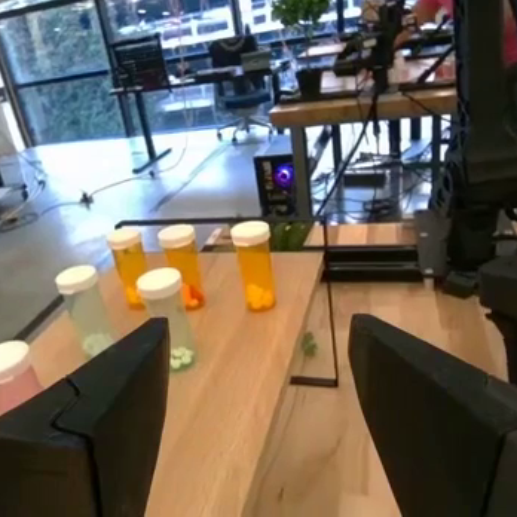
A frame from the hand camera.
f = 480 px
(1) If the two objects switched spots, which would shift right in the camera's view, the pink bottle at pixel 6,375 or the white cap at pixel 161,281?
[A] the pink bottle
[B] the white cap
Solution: A
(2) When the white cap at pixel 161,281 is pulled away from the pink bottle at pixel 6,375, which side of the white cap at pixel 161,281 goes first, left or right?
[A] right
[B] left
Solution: A
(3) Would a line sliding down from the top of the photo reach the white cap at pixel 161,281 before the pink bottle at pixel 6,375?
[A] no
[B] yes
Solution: B
